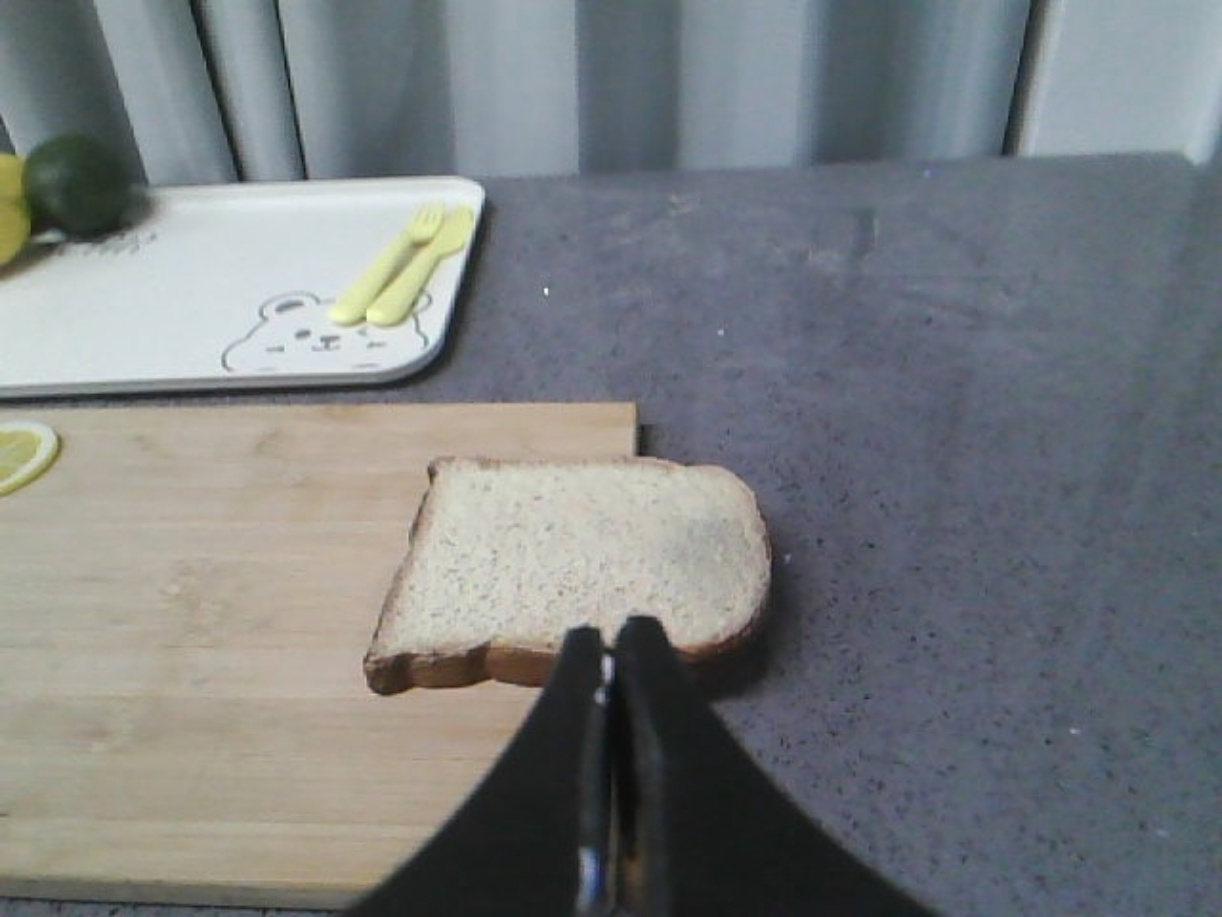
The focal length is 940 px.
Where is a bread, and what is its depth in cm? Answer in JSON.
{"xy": [575, 566], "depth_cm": 34.7}
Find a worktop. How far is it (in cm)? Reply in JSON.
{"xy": [955, 383], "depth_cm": 48.0}
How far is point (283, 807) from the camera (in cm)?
29.5
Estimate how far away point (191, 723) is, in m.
0.322
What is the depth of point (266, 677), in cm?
33.6
